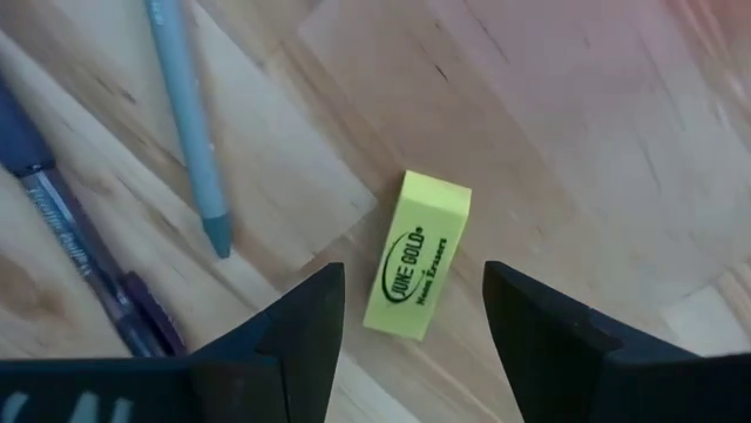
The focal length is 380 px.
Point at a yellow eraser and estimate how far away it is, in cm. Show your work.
Pixel: (431, 213)
Edge pixels: (396, 334), (441, 179)
Size in pixels = √((441 − 396)² + (334 − 179)²) = 161 px
Actual size ≈ 5.0 cm
Distance = focal length × actual size / size in pixels = 380 × 5.0 / 161 = 11.8 cm
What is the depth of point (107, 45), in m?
0.102
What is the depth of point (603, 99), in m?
0.104
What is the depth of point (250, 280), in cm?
12.2
